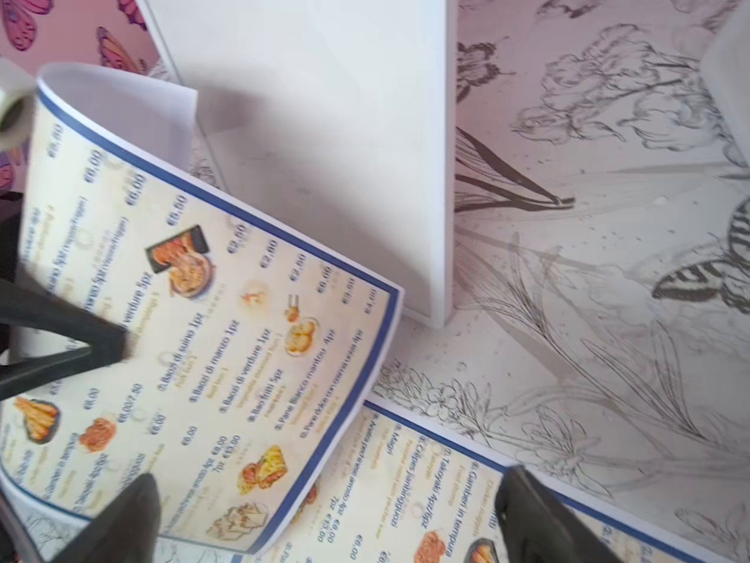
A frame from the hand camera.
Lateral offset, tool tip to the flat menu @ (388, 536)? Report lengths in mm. 36 millimeters right, roughly.
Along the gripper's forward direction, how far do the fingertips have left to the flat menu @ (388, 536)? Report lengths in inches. Close to 3.8 inches.
